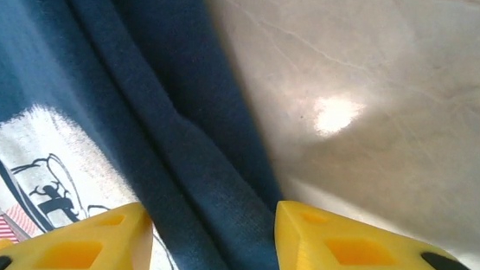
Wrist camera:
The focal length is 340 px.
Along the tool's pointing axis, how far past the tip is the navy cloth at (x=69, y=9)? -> 16 millimetres
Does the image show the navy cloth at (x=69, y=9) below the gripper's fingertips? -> no
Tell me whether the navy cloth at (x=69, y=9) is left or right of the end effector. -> left
